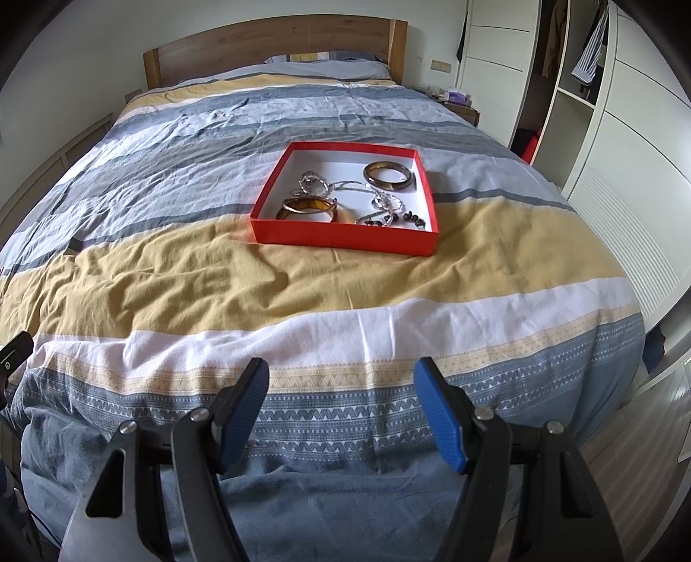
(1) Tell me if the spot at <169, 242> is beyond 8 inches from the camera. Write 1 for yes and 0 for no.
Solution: 1
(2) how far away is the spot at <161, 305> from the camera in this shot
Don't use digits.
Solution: nine inches
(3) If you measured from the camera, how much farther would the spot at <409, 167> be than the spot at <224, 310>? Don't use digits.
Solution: seven inches
